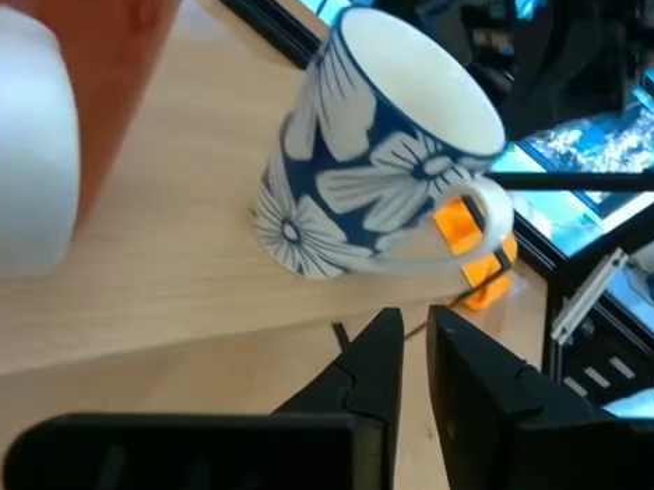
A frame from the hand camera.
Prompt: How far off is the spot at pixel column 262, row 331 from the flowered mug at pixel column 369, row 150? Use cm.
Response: 9.2cm

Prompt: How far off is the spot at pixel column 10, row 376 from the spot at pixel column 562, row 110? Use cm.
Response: 28.1cm

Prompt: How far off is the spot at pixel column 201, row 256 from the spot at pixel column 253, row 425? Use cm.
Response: 17.8cm

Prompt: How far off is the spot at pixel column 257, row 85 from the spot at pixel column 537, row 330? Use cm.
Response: 46.3cm

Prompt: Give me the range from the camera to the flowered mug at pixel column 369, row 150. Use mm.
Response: Looks like 159mm.

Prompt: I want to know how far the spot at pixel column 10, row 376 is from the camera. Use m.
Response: 0.149m.

